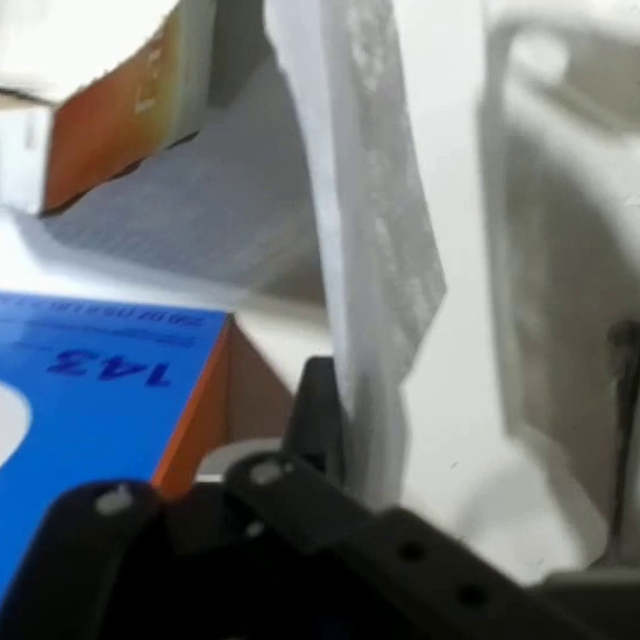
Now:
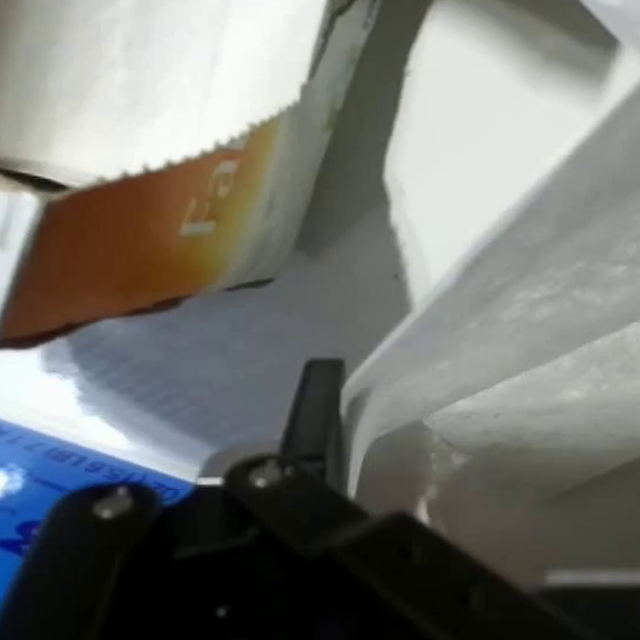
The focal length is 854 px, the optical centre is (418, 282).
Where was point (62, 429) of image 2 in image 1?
[54, 288]
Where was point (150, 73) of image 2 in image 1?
out of view
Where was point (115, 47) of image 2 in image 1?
out of view
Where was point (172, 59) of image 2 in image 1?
out of view
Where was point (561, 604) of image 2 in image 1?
on the gripper
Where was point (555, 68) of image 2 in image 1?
out of view
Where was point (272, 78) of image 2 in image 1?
out of view
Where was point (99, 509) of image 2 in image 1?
on the gripper
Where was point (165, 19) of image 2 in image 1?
out of view
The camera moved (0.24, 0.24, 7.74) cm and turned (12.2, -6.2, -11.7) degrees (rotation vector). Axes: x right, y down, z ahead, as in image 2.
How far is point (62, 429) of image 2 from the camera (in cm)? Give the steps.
In image 1: (54, 288)
Lens distortion: small
Corrected for the turn = (54, 288) rotated by (-12.2, 6.2, 11.7) degrees = (142, 404)
Shift in x = 142 - 62 = 80 px
Pixels from centre = 142 - 418 = -276 px
Depth = (focal length * move right - pixels from centre * move ahead) / shift = (854 * 0.24 - (-276) * 7.74) / 80 = (204.96 - (-2136.24)) / 80 = 2341.2 / 80 = 29.3 cm
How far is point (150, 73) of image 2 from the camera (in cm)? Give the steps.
In image 1: out of view, so can't triangulate
Estimated depth: about 26.3 cm
